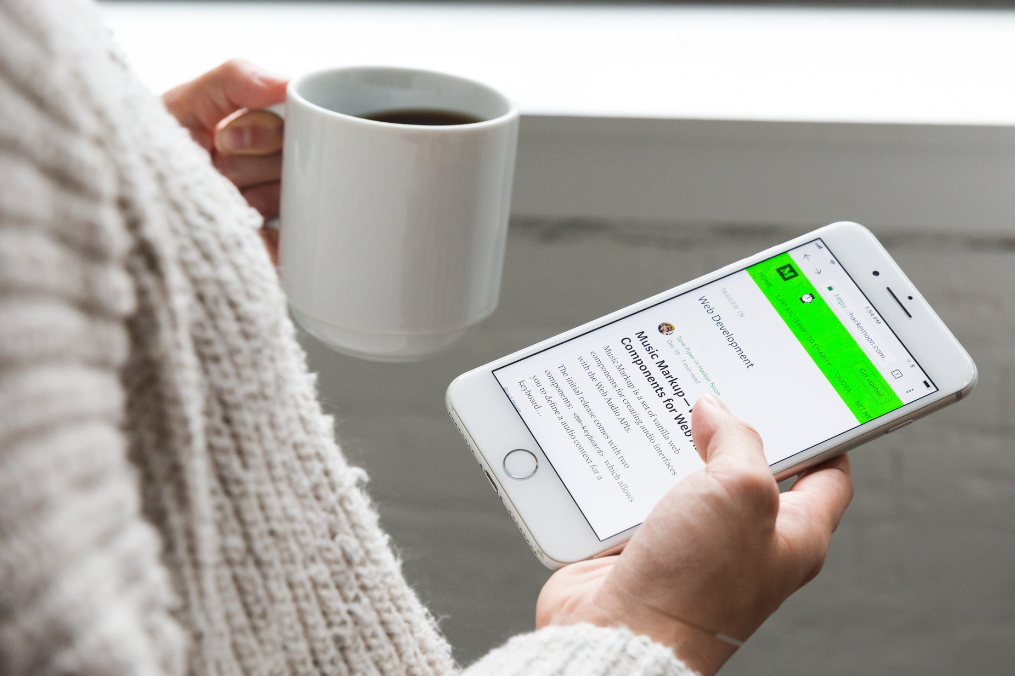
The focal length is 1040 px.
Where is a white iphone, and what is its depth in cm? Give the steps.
Location: (690, 344)
Edge pixels: (479, 462), (930, 307)
Apparent span = sqrt((930 - 479)^2 + (462 - 307)^2) = 477 px
True span ≈ 16.0 cm
Distance = focal length * true span / apparent span = 1040 * 16.0 / 477 = 34.9 cm
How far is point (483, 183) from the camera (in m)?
0.298
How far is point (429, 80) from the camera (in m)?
0.324
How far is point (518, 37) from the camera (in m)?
0.479
